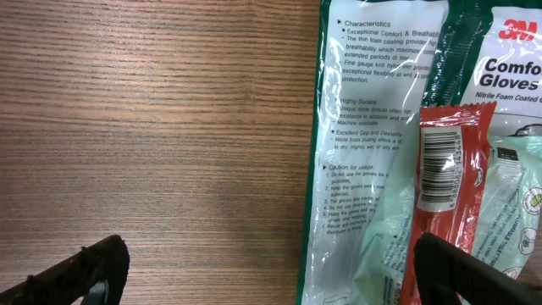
If this photo were rotated 180 degrees, would the red pack end up left of centre?
(A) no
(B) yes
Answer:
B
Which image direction, left or right, takes a centred tool away from the red pack?
(A) left
(B) right
Answer:
A
If the image gets a direction arrow showing which way the package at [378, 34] must move to reach the gripper, does it point right or left?
(A) left
(B) right
Answer:
A
